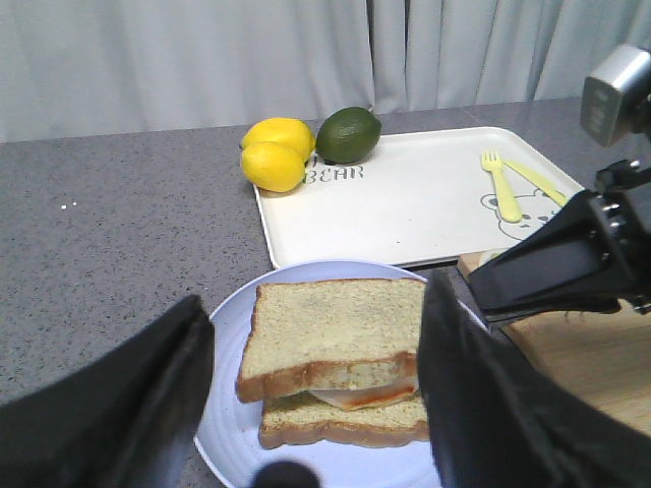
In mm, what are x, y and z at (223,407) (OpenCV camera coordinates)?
(-71, 127, 344)

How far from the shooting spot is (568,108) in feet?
2.692

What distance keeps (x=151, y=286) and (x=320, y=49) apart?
1.408 feet

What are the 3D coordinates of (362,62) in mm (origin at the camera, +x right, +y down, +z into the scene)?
(53, -230, 724)

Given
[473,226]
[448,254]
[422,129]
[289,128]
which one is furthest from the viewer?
[422,129]

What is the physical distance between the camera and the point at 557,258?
261 mm

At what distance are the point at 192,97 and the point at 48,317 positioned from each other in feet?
1.260

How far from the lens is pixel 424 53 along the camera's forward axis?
747 millimetres

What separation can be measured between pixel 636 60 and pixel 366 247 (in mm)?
304

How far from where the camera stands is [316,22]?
0.689 m

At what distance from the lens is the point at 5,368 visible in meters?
0.378

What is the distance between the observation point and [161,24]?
0.640 meters

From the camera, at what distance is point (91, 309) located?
430 millimetres

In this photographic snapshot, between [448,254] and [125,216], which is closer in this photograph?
[448,254]

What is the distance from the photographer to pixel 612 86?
24.1 centimetres

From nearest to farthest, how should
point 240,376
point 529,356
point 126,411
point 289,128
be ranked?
point 126,411 → point 240,376 → point 529,356 → point 289,128

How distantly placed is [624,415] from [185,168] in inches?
20.45

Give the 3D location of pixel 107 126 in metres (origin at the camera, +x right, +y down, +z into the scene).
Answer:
(-0.304, -0.132, 0.697)

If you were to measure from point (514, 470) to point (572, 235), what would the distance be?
0.213 meters

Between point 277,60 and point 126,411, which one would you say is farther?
point 277,60

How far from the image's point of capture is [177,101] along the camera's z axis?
703 mm

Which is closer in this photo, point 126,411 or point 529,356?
point 126,411

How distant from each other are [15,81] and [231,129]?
27.2cm
